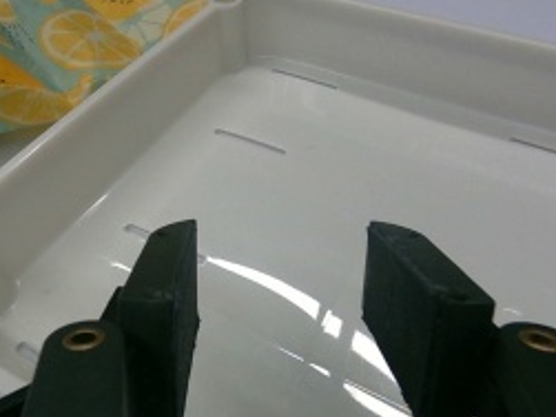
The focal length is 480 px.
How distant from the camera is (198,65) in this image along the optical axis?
0.224 m

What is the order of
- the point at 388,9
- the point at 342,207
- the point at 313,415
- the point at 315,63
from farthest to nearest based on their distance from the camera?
the point at 315,63
the point at 388,9
the point at 342,207
the point at 313,415

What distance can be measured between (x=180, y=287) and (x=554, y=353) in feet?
0.176

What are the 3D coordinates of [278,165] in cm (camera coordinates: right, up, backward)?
(0.0, 1.8, -20.7)

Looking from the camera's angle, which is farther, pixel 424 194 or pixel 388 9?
pixel 388 9

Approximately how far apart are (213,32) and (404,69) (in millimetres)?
90

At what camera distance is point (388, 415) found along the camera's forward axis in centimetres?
14.0

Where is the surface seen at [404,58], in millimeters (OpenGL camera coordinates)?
(57, 68, -227)

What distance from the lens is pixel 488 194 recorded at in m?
0.199

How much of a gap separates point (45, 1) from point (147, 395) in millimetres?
229

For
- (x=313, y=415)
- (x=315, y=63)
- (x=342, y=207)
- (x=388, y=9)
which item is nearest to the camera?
(x=313, y=415)

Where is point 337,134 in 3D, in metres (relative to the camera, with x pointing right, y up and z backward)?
(0.026, 0.033, -0.221)

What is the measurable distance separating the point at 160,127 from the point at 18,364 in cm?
11.2

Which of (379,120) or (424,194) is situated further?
(379,120)

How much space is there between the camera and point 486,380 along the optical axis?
7.2 cm

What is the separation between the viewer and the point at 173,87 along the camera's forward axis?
0.696ft

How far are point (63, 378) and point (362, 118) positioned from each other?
0.193m

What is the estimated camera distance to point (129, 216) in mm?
185

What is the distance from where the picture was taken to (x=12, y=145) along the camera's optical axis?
211 mm

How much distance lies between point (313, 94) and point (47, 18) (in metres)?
0.133

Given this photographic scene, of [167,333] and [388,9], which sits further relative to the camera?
[388,9]

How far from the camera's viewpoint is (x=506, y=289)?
0.169 m

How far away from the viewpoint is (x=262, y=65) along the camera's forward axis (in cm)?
25.2
